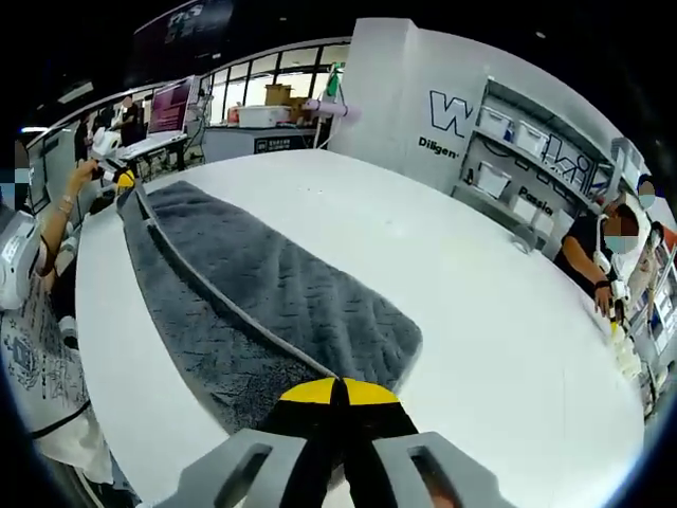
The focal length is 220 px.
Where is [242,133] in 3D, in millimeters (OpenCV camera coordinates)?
(-1012, -1456, 1844)

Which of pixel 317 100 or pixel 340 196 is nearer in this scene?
pixel 340 196

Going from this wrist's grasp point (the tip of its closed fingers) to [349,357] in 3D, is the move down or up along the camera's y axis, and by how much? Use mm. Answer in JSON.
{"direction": "down", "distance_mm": 29}

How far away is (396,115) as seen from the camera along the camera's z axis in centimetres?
205.3

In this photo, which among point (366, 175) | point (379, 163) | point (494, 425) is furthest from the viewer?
point (379, 163)

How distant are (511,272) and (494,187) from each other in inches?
66.25

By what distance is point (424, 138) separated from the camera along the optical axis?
2.07 metres

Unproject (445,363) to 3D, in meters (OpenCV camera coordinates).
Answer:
(0.129, 0.110, 0.233)

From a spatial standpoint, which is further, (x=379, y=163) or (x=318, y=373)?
(x=379, y=163)

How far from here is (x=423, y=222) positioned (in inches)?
21.46

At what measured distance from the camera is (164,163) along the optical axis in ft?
9.15

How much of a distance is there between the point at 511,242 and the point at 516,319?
0.48 metres

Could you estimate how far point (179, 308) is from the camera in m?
0.21

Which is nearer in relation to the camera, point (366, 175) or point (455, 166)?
point (366, 175)

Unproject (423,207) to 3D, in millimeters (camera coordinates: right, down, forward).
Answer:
(265, -204, 647)

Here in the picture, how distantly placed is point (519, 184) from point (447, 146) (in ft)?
3.00

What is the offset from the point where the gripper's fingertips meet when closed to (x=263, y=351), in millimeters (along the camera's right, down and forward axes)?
(-85, 22, 73)

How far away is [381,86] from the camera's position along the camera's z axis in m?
1.88

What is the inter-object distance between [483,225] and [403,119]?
82.97 inches

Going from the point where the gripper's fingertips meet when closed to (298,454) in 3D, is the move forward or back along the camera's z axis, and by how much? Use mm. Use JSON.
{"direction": "back", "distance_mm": 77}

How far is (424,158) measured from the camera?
2188 millimetres

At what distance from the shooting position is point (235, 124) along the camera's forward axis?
75.35 inches

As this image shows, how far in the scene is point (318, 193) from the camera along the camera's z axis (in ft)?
1.84

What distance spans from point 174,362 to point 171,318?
0.186ft

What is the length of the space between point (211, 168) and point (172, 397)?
2.478 feet

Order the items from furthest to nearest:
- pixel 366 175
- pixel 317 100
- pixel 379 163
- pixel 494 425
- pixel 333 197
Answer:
pixel 379 163
pixel 317 100
pixel 366 175
pixel 333 197
pixel 494 425

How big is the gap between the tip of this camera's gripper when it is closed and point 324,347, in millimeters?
95
